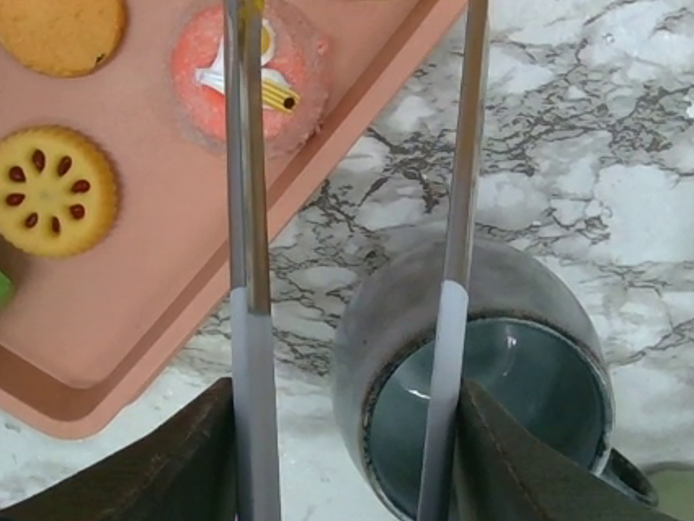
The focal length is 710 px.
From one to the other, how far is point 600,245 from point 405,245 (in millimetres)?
80

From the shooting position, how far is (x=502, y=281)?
0.218 metres

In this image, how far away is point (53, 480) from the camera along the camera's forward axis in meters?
0.312

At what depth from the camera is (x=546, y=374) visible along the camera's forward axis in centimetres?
27.3

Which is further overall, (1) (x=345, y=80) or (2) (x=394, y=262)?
(2) (x=394, y=262)

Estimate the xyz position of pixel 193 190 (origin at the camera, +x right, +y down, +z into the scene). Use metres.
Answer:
(-0.055, -0.025, 0.261)

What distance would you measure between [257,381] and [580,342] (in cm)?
11.3

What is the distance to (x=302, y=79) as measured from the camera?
0.746 ft

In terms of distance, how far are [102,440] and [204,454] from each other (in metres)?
0.219

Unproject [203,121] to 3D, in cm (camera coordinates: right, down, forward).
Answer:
(-4.5, -4.3, 22.8)

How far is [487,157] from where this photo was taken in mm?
277

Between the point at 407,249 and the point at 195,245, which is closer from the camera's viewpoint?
the point at 195,245

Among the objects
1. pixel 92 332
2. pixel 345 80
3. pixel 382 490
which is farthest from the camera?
pixel 92 332

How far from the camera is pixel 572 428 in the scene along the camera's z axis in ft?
0.783

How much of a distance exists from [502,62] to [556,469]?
20.5cm

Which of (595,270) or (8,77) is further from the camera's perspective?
(595,270)

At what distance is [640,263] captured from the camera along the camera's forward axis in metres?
0.288

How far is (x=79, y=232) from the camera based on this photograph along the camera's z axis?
25.2 centimetres

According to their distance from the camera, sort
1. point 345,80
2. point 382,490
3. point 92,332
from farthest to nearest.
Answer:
point 92,332
point 345,80
point 382,490

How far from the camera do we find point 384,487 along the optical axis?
21.6 centimetres

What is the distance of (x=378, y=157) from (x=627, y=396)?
152 millimetres

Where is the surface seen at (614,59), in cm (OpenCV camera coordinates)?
(10.2, -7.6, 26.8)

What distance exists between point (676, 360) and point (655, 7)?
14.5 centimetres
